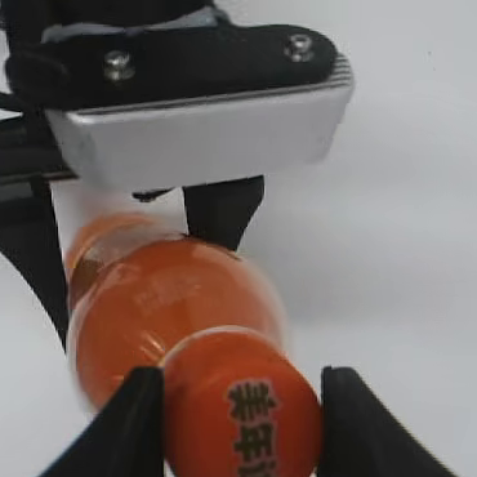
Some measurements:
Where does the small orange cap at (243, 413) sit relative to the end effector, in its frame, along all three axes (m)? Roughly is fine. Leave out the unit. Use signs: + is left and up and forward.

0.00, 0.01, -0.01

Please find the distance between the bottle at (165, 299) and the gripper's fingertips. [m] Roughly is fine. Leave out the unit.

0.04

